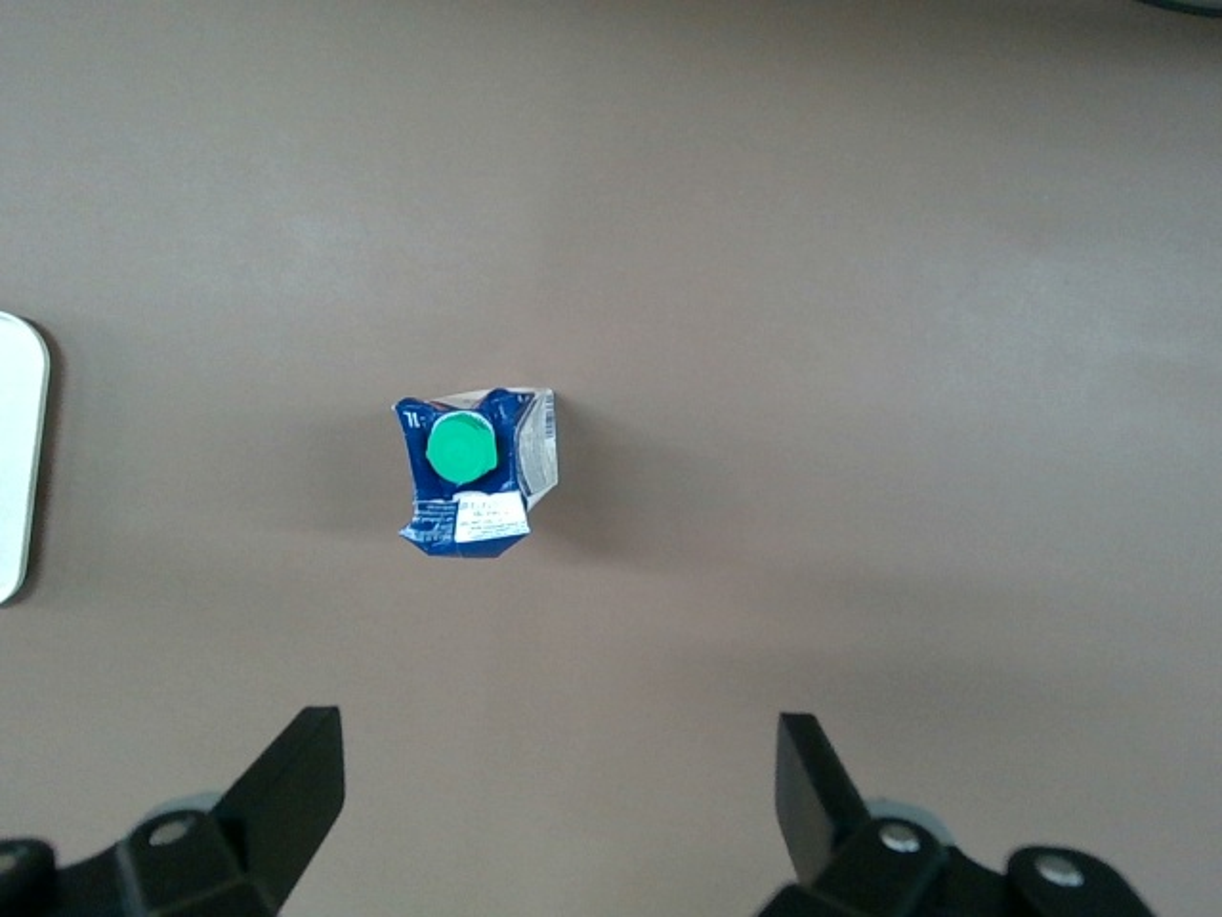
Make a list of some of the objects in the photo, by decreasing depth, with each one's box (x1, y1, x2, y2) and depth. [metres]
- white plastic object: [0, 311, 50, 604]; 0.525 m
- blue milk carton: [395, 388, 558, 558]; 0.346 m

